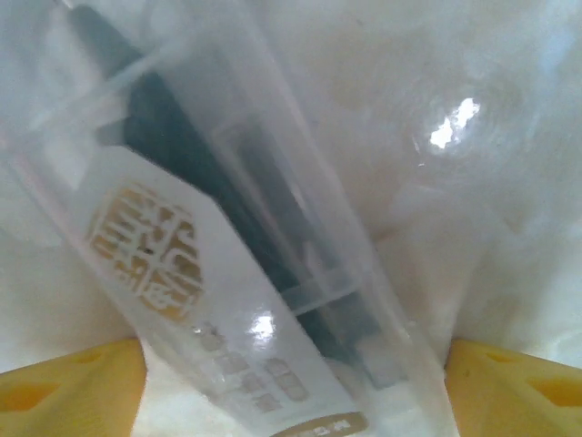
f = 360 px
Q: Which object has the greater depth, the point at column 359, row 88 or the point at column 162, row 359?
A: The point at column 162, row 359.
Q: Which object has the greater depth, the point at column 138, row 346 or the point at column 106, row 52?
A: The point at column 138, row 346.
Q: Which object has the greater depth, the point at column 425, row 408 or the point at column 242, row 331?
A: The point at column 425, row 408.
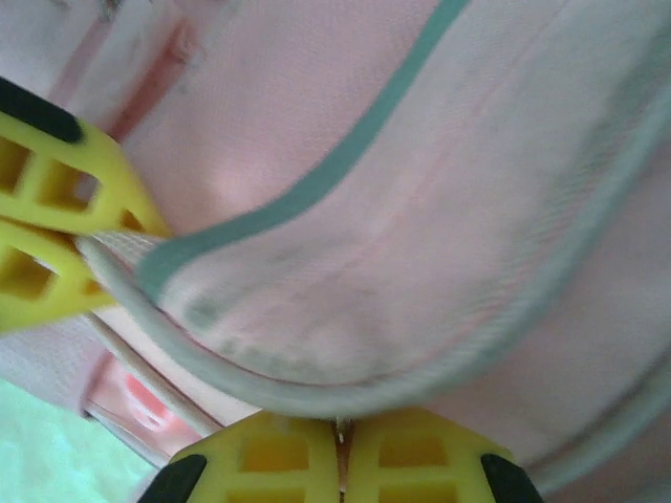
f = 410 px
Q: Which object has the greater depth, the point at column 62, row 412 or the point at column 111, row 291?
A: The point at column 62, row 412.
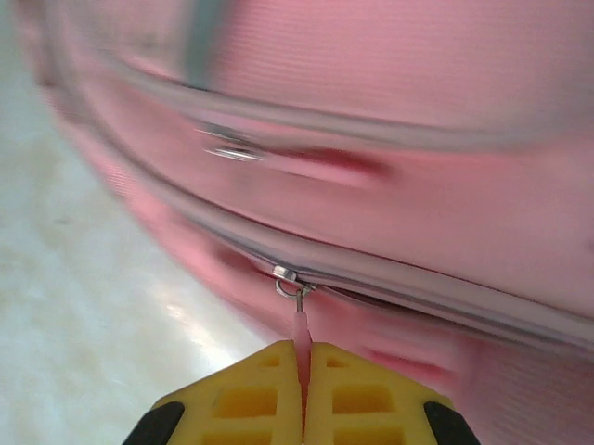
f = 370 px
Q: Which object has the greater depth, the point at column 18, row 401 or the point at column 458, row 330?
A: The point at column 18, row 401.
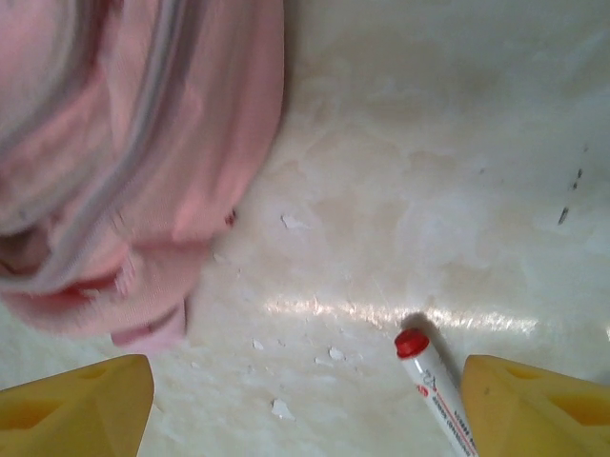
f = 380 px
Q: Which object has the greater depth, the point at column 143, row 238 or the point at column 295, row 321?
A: The point at column 295, row 321.
